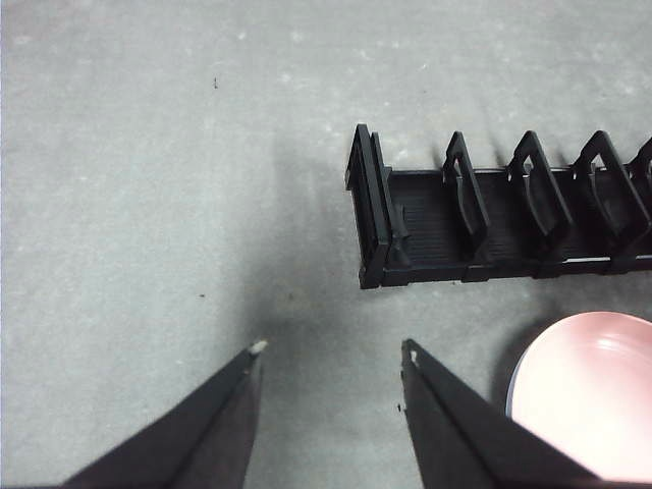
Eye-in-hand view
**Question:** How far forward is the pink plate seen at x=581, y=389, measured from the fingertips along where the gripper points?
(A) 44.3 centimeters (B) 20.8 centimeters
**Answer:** (B) 20.8 centimeters

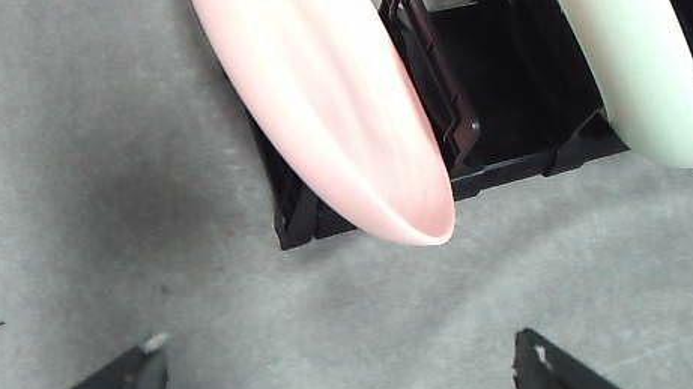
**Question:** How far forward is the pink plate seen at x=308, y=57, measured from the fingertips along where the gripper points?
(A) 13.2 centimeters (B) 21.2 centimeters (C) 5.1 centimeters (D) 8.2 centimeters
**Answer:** (B) 21.2 centimeters

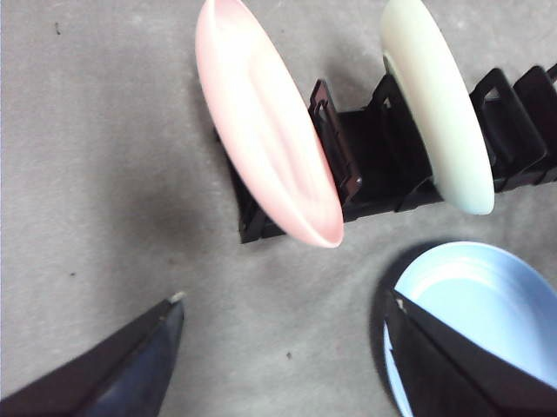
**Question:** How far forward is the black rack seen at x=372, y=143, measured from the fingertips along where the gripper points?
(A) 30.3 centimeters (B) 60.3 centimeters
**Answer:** (A) 30.3 centimeters

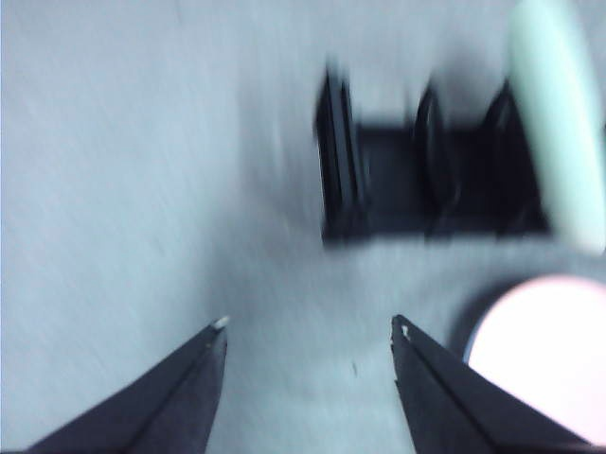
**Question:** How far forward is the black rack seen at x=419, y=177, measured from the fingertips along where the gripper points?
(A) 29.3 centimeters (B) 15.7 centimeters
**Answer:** (A) 29.3 centimeters

